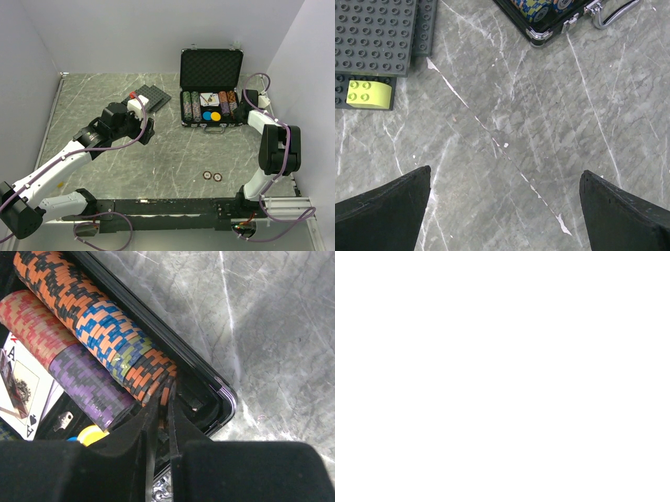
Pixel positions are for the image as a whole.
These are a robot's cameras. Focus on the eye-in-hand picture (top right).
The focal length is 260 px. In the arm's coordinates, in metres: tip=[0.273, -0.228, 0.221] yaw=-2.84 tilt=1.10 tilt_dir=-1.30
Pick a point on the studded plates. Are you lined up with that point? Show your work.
Studded plates: at (359, 35)
Where the gripper would land if lowered straight down: (500, 188)
Gap right in the image ~ -0.187 m
Gap up in the image ~ 0.187 m
Image right, in the arm's axes = (cos(yaw), sin(yaw)) = (cos(-2.84), sin(-2.84)) = (-0.955, -0.297)
Image up, in the arm's axes = (-sin(yaw), cos(yaw)) = (0.297, -0.955)
Move = gap right * image right + gap up * image up = -0.187 * (-0.955, -0.297) + 0.187 * (0.297, -0.955) = (0.234, -0.123) m
New position = tip + move = (0.273, -0.228) + (0.234, -0.123) = (0.507, -0.351) m
Distance to move = sqrt(0.234**2 + (-0.123)**2) = 0.264 m
Lined up (within 0.02 m)? 0.264 >= 0.02, so no
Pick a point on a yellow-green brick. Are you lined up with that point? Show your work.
Yellow-green brick: at (370, 95)
Where the gripper would land if lowered straight down: (500, 188)
Gap right in the image ~ -0.174 m
Gap up in the image ~ 0.116 m
Image right, in the arm's axes = (cos(yaw), sin(yaw)) = (cos(-2.84), sin(-2.84)) = (-0.955, -0.297)
Image up, in the arm's axes = (-sin(yaw), cos(yaw)) = (0.297, -0.955)
Move = gap right * image right + gap up * image up = -0.174 * (-0.955, -0.297) + 0.116 * (0.297, -0.955) = (0.201, -0.059) m
New position = tip + move = (0.273, -0.228) + (0.201, -0.059) = (0.474, -0.287) m
Distance to move = sqrt(0.201**2 + (-0.059)**2) = 0.209 m
Lined up (within 0.02 m)? 0.209 >= 0.02, so no
